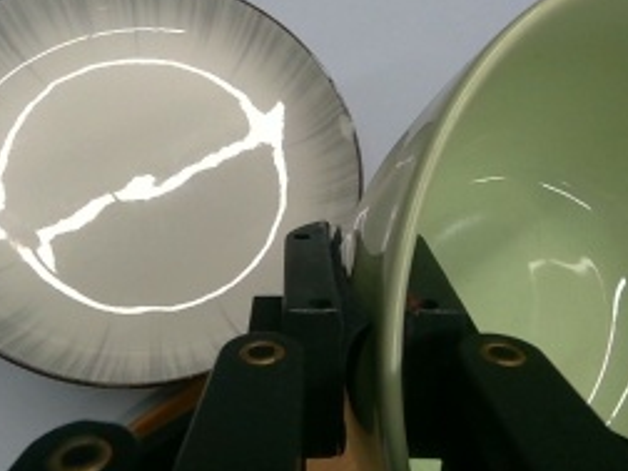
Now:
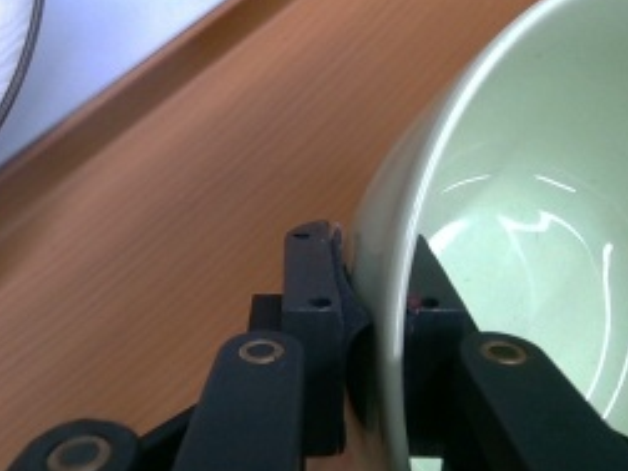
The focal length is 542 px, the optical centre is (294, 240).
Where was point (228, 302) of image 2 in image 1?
hidden
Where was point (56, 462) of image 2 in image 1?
on the gripper
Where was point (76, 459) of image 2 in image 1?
on the gripper
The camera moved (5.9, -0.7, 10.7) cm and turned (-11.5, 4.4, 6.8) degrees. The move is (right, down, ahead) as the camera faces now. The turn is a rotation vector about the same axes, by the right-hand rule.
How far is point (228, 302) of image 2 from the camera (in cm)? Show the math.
Same point in image 1: hidden, so can't triangulate
Depth by eye ≈ 14.6 cm
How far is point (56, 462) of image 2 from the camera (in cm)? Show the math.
Same point in image 1: it moves with the camera, so can't triangulate
Depth by eye ≈ 5.6 cm
